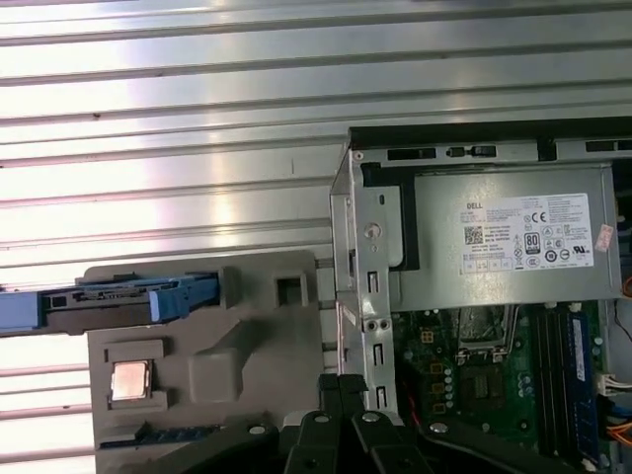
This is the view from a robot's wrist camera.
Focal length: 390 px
Benchmarked against the processor chip, is the disk farther or closer from the viewer's standpoint? Answer: closer
Is the processor chip narrow enough for the fingers, given they open to 0.91 in? Answer: no
To be placed on the disk, does the processor chip have to go down or up in the frame? Answer: up
